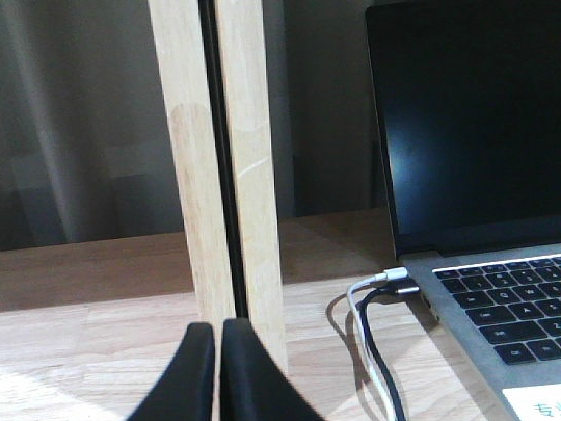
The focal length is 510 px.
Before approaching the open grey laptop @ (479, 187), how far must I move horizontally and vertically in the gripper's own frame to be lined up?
It's 22.6 centimetres to the right and 5.8 centimetres down.
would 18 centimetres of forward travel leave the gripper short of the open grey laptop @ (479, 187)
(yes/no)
Yes
